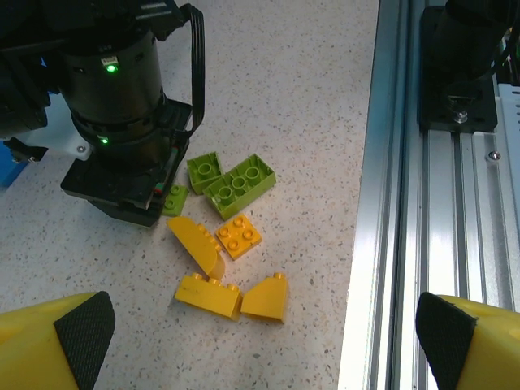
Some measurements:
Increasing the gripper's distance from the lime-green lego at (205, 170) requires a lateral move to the right.
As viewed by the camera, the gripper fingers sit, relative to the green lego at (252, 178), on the right.
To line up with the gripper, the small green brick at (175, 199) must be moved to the right in this image.
